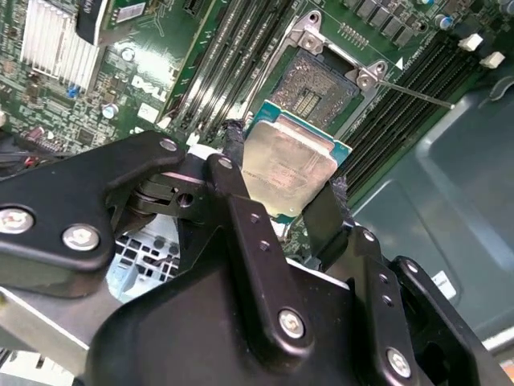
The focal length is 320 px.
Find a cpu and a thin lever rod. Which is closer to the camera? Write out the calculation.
Cpu: at (290, 161), depth: about 14.1 cm
Thin lever rod: at (417, 96), depth: about 21.8 cm
Comparison: 14.1 < 21.8
Closer: cpu
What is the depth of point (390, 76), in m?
0.216
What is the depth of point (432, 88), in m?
0.218
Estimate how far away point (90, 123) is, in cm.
24.3
